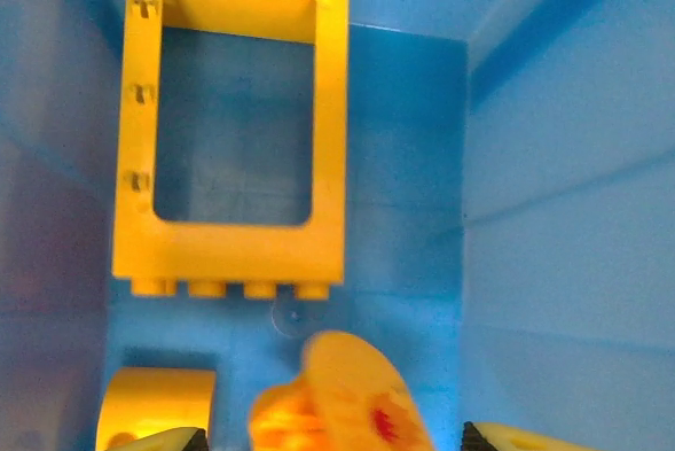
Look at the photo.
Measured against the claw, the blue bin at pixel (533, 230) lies right.
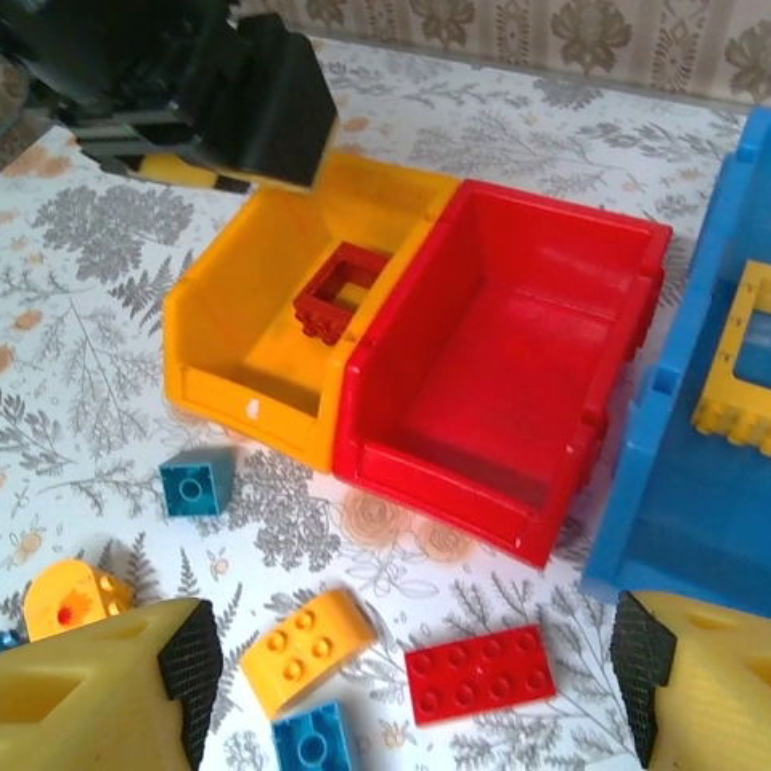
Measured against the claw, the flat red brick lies right.
